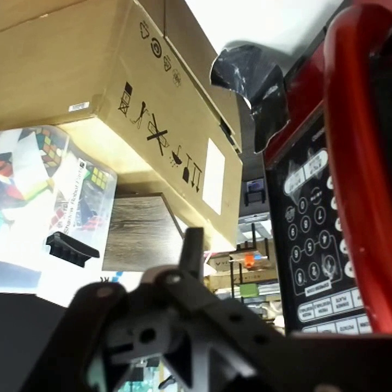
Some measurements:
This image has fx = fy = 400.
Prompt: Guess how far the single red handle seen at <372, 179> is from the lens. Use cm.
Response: 14.2 cm or so.

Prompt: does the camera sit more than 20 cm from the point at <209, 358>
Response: Nope

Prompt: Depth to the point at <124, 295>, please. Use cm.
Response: Depth: 11.8 cm.

